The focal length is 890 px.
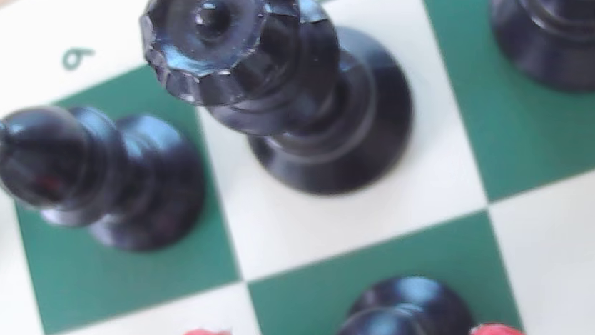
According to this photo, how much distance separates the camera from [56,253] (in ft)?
0.452

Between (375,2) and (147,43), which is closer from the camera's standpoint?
(147,43)

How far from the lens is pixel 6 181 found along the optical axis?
0.099 metres

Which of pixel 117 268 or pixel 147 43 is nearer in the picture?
pixel 147 43

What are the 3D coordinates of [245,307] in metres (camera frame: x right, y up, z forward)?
(-0.008, -0.020, 0.128)

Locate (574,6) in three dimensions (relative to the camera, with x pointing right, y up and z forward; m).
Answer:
(0.032, 0.019, 0.099)

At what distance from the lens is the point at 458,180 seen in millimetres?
122

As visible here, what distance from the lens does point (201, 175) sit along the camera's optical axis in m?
0.132

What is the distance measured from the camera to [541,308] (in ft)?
0.384

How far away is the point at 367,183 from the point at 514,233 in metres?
0.022

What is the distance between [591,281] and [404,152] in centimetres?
3.2

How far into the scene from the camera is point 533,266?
118mm

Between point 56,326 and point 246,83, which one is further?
point 56,326

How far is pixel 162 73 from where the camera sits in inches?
3.21

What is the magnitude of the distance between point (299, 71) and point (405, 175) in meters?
0.038

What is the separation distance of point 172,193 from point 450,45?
0.045 meters

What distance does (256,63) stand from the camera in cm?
7.9

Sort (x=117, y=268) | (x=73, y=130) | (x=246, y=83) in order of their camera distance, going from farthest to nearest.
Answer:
(x=117, y=268) → (x=73, y=130) → (x=246, y=83)

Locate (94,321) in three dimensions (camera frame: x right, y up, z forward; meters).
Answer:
(-0.033, -0.024, 0.134)

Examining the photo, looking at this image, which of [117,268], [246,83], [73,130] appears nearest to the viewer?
[246,83]

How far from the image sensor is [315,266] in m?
0.126

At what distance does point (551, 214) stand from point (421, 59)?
29 mm

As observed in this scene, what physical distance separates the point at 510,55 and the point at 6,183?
70 millimetres
